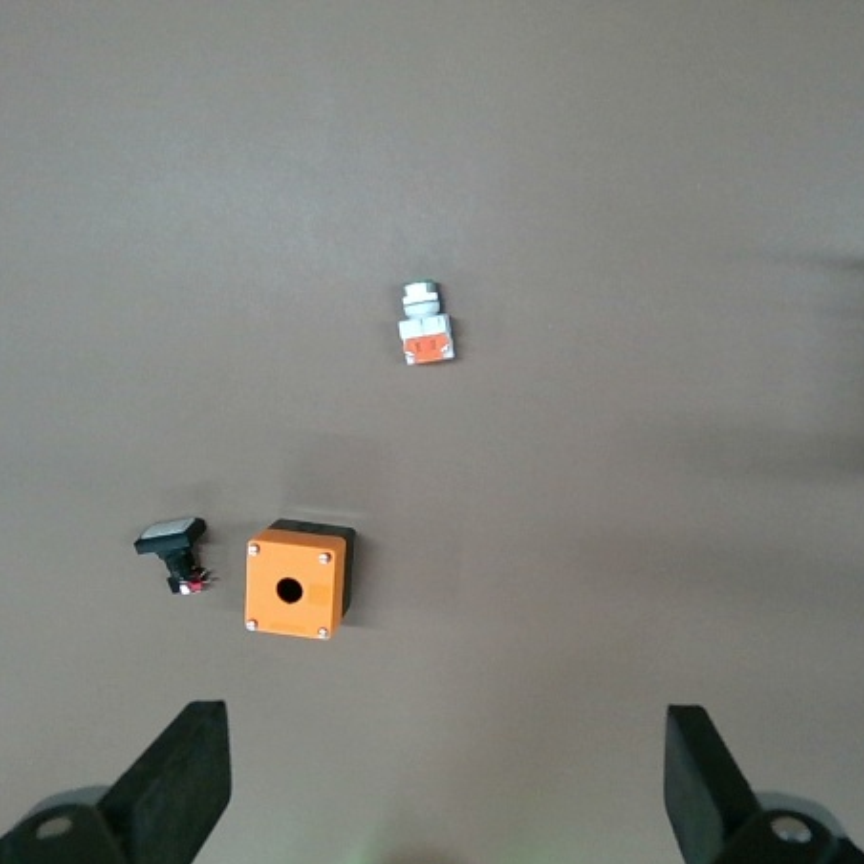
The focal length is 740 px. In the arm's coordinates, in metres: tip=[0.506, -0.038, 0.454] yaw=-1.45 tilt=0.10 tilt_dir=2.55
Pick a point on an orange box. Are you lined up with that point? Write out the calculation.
Orange box: at (299, 562)
Going straight down, the gripper lands at: (517, 451)
Gap right in the image ~ -0.173 m
Gap up in the image ~ -0.080 m
Image right, in the arm's axes = (cos(yaw), sin(yaw)) = (cos(-1.45), sin(-1.45)) = (0.121, -0.993)
Image up, in the arm's axes = (-sin(yaw), cos(yaw)) = (0.993, 0.121)
Move = gap right * image right + gap up * image up = -0.173 * (0.121, -0.993) + (-0.080) * (0.993, 0.121) = (-0.100, 0.162) m
New position = tip + move = (0.506, -0.038) + (-0.100, 0.162) = (0.406, 0.124) m
Distance to move = sqrt((-0.100)**2 + 0.162**2) = 0.190 m
Lined up (within 0.02 m)? 0.190 >= 0.02, so no
